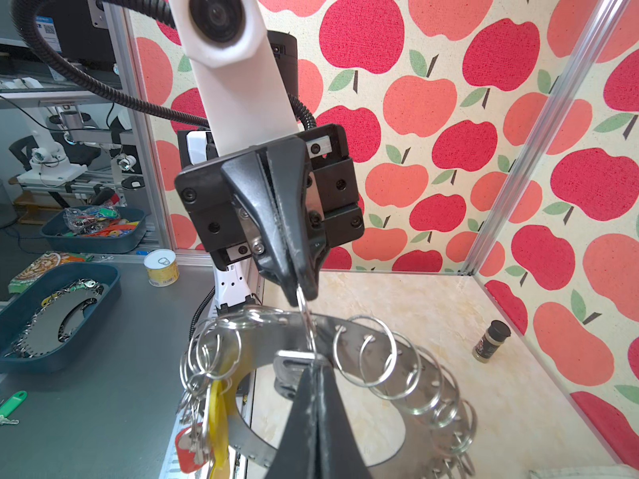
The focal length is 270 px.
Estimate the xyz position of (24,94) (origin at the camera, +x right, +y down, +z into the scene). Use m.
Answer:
(-0.669, -0.308, 0.587)

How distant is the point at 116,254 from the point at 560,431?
1170 mm

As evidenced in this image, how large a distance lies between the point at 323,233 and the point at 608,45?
88.2 cm

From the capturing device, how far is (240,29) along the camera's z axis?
0.366ft

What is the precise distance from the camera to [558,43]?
2.034 ft

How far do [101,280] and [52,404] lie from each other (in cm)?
27.3

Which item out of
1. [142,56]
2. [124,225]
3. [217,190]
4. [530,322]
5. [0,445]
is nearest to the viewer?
[217,190]

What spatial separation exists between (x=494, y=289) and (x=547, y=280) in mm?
181

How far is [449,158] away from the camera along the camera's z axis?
75.4 centimetres

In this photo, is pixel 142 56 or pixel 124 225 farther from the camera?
pixel 124 225

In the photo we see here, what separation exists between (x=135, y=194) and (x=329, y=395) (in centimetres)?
104.7

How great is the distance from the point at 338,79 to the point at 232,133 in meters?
0.56

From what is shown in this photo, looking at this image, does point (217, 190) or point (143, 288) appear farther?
point (143, 288)

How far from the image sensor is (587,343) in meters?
0.63

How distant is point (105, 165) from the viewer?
117.1cm

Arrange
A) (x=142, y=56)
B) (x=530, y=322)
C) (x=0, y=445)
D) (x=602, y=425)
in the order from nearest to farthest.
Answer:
(x=0, y=445) → (x=142, y=56) → (x=602, y=425) → (x=530, y=322)

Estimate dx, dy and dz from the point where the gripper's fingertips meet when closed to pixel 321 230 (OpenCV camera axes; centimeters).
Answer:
(0.4, -5.2, 5.6)

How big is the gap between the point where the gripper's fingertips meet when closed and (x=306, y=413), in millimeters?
24

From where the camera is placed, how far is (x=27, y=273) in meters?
0.67

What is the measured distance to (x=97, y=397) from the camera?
505mm

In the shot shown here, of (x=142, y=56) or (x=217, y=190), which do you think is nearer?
(x=217, y=190)

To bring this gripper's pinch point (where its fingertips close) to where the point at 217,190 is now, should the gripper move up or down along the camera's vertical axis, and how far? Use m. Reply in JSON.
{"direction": "up", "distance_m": 0.072}

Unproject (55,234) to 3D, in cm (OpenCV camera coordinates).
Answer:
(-76.7, -1.4, 76.8)

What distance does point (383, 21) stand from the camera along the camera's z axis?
55.9 cm

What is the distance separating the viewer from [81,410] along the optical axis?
48.7cm

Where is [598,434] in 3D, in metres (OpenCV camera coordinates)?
(0.587, 0.385, 0.588)

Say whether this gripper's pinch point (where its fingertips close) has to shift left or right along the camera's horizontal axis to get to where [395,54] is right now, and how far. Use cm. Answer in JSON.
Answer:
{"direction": "right", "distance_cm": 17.4}
